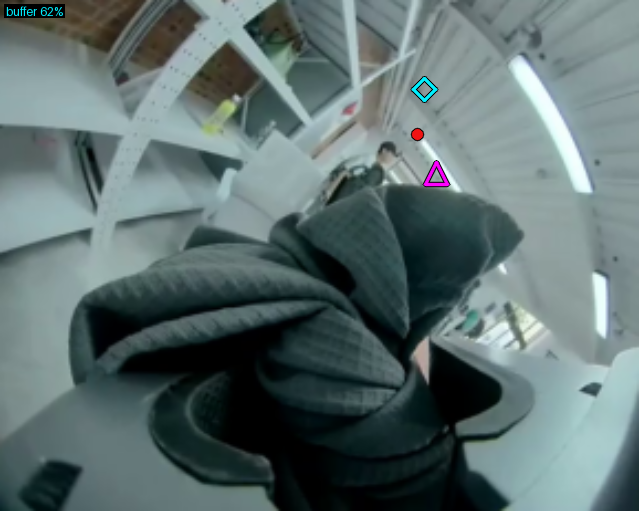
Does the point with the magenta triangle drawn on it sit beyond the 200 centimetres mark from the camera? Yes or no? Yes.
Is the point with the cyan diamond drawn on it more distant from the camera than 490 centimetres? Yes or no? No.
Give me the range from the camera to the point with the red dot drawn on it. About 362 centimetres.
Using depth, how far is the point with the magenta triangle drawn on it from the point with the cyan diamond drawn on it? About 262 centimetres.
